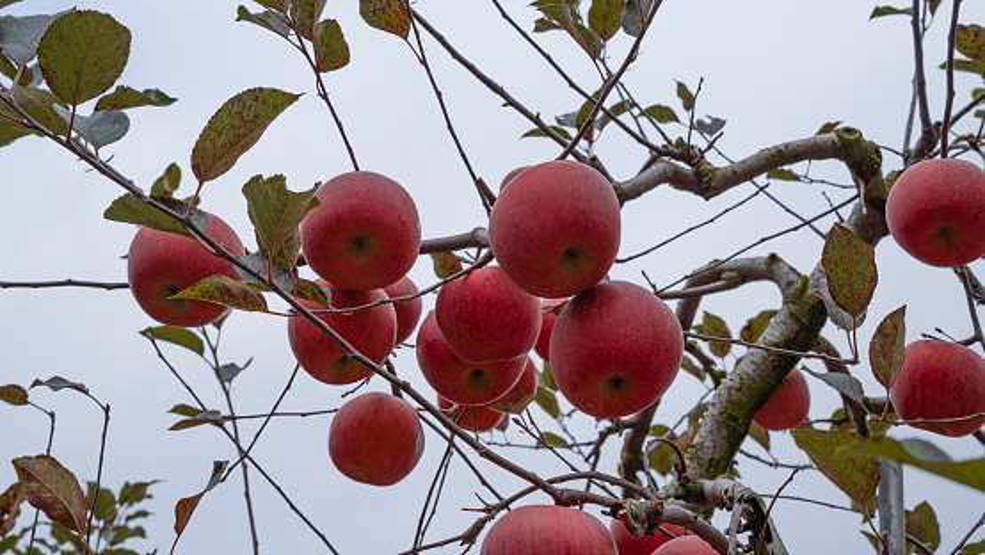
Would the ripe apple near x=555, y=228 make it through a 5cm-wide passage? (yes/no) No.
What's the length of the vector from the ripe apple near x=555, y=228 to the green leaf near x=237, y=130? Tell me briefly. Straight line: 19.9cm.
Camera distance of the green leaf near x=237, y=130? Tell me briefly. About 59.7cm.
